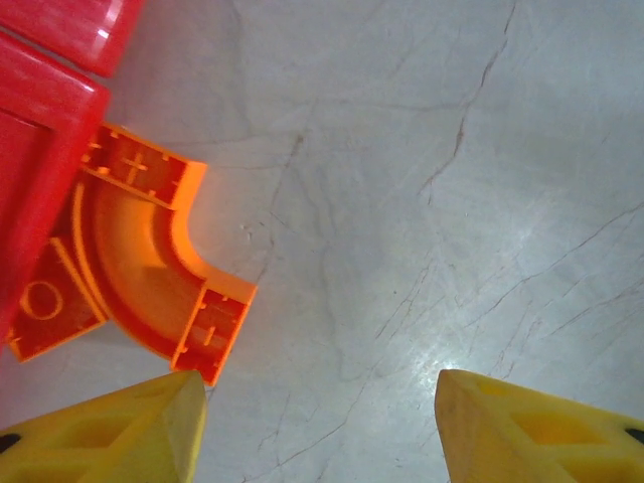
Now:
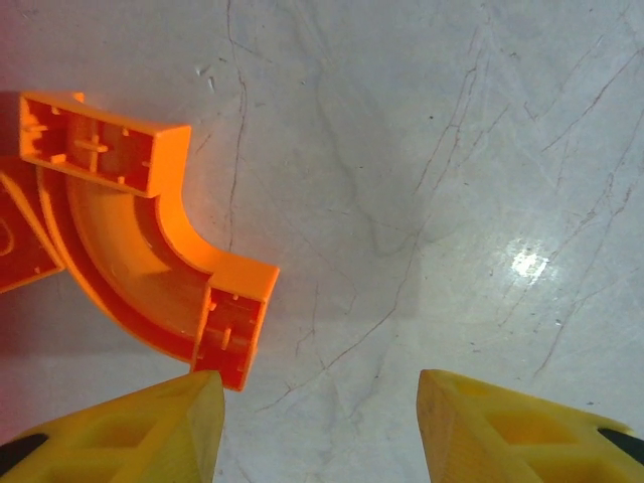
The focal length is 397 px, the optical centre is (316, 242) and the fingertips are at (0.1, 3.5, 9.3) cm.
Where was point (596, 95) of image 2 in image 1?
[498, 300]
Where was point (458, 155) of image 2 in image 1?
[408, 320]
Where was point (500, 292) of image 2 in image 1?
[423, 421]
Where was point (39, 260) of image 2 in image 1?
[83, 315]
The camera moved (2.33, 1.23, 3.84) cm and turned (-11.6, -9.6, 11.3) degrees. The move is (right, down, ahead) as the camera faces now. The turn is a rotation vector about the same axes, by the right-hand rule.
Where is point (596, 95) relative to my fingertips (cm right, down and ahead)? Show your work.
Match in image 1: (498, 300)
Lens distortion: small
Corrected for the turn = (498, 300) rotated by (11.6, 9.6, -11.3) degrees = (587, 174)
Disparity in y = 174 - 95 = 79 px
Pixels from centre = 174 - 242 = -68 px
Depth = (focal length * move down - pixels from centre * move ahead) / disparity = (397 * 1.23 - (-68) * 3.84) / 79 = (488.31 - (-261.12)) / 79 = 749.43 / 79 = 9.5 cm
Right of the camera = (x - centre x) * depth / focal length = (596 - 316) * 9.5 / 397 = 6.7 cm
Down from the camera = (y - centre y) * depth / focal length = (95 - 242) * 9.5 / 397 = -3.5 cm
From the fingertips = (right, down, depth) - fingertips = (6.7, -3.5, 9.5) - (0.1, 3.5, 9.3) = (6.6, -7.0, 0.2) cm
Would closing now pinch that exact spot? no
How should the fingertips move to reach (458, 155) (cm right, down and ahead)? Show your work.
Match in image 1: (408, 320)
Lens distortion: small
Corrected for the turn = (408, 320) rotated by (11.6, 9.6, -11.3) degrees = (486, 214)
Disparity in y = 214 - 155 = 59 px
Pixels from centre = 214 - 242 = -28 px
Depth = (focal length * move down - pixels from centre * move ahead) / disparity = (397 * 1.23 - (-28) * 3.84) / 59 = (488.31 - (-107.52)) / 59 = 595.83 / 59 = 10.1 cm
Right of the camera = (x - centre x) * depth / focal length = (458 - 316) * 10.1 / 397 = 3.6 cm
Down from the camera = (y - centre y) * depth / focal length = (155 - 242) * 10.1 / 397 = -2.2 cm
From the fingertips = (right, down, depth) - fingertips = (3.6, -2.2, 10.1) - (0.1, 3.5, 9.3) = (3.5, -5.7, 0.8) cm
Would closing now pinch that exact spot? no
